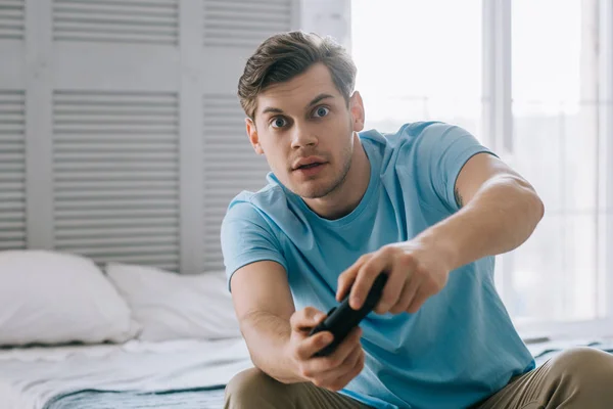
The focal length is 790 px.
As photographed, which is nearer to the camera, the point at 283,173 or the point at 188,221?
the point at 283,173

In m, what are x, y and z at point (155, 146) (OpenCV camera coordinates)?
(-0.57, -0.22, 3.00)

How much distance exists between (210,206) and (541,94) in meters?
1.62

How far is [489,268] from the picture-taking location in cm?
147

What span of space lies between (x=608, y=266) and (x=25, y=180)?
259 centimetres

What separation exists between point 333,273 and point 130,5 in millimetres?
1903

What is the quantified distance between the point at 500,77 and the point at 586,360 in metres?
2.49

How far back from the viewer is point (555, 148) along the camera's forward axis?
143 inches

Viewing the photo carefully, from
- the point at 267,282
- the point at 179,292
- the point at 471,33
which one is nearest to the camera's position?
the point at 267,282

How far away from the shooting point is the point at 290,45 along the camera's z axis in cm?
150

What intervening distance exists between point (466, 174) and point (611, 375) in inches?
14.9

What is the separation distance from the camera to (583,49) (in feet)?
12.1

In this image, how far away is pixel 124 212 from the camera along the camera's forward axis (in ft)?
9.70

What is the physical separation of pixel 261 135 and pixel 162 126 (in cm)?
156

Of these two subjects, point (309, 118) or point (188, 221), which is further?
point (188, 221)

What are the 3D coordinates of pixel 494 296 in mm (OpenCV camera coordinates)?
(343, 166, 1440)

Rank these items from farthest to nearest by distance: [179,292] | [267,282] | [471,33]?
[471,33] → [179,292] → [267,282]

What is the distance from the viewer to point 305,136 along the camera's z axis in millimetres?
1427

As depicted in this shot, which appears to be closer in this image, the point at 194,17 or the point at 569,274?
the point at 194,17

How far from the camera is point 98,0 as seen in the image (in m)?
2.94

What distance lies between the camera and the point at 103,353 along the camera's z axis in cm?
233

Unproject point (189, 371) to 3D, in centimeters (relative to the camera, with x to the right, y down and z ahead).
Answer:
(-30, 43, 206)

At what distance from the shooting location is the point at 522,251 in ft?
11.8
